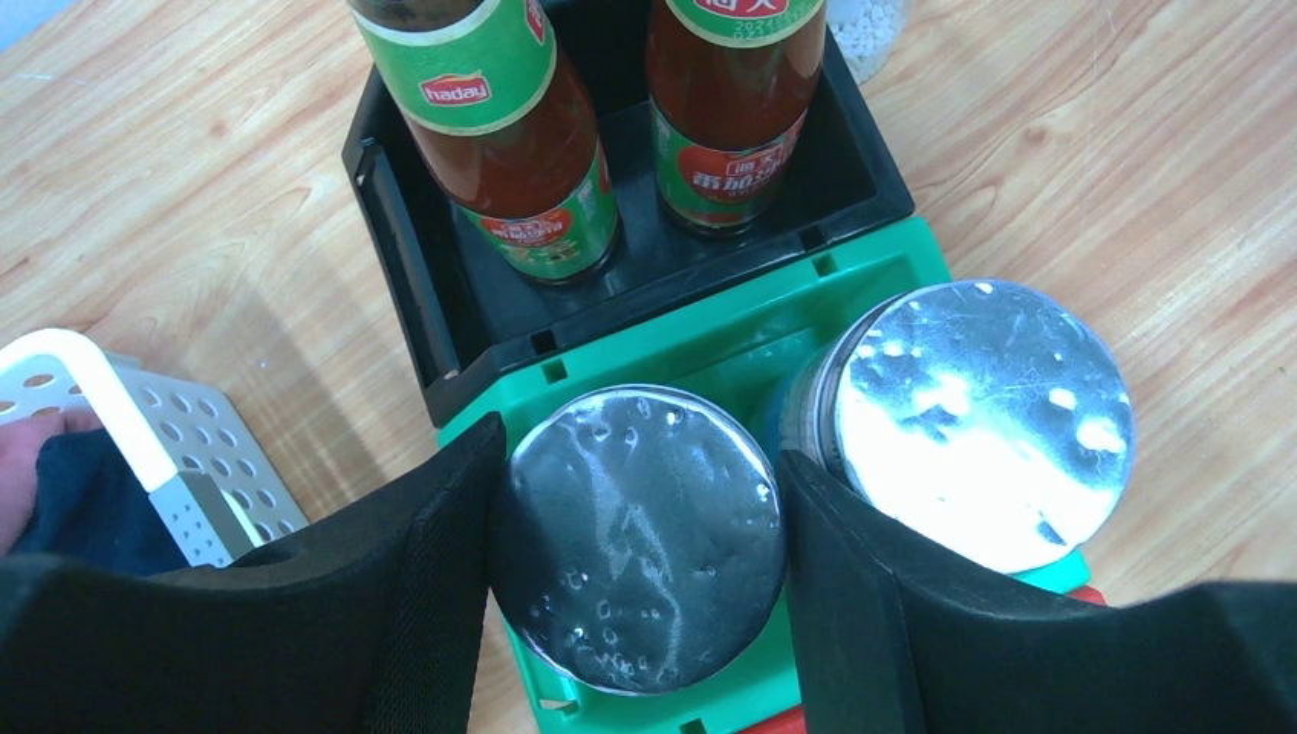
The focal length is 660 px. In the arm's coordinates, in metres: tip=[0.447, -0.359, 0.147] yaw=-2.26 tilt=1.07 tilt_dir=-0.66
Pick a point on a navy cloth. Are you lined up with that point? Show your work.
Navy cloth: at (97, 523)
Going straight down, the gripper lands at: (657, 455)
Offset right in the image ≈ -0.188 m
Offset up in the image ≈ -0.020 m
Image right, in the arm's axes = (cos(yaw), sin(yaw)) = (cos(-2.26), sin(-2.26)) = (-0.636, -0.772)
Image up, in the arm's axes = (-sin(yaw), cos(yaw)) = (0.772, -0.636)
Move = offset right · image right + offset up · image up = -0.188 · (-0.636, -0.772) + (-0.020) · (0.772, -0.636) = (0.104, 0.158) m
Target = tip + move = (0.447, -0.359) + (0.104, 0.158) = (0.551, -0.201) m
Length of the move = √(0.104² + 0.158²) = 0.189 m
Lined up (within 0.02 m)? 0.189 ≥ 0.02, so no
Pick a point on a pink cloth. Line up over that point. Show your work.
Pink cloth: at (25, 435)
Going straight down, the gripper lands at: (657, 455)
Offset right in the image ≈ -0.214 m
Offset up in the image ≈ 0.008 m
Image right, in the arm's axes = (cos(yaw), sin(yaw)) = (cos(-2.26), sin(-2.26)) = (-0.636, -0.772)
Image up, in the arm's axes = (-sin(yaw), cos(yaw)) = (0.772, -0.636)
Move = offset right · image right + offset up · image up = -0.214 · (-0.636, -0.772) + 0.008 · (0.772, -0.636) = (0.142, 0.160) m
Target = tip + move = (0.447, -0.359) + (0.142, 0.160) = (0.589, -0.199) m
Length of the move = √(0.142² + 0.160²) = 0.214 m
Lined up to begin with (within 0.02 m)? 0.214 ≥ 0.02, so no
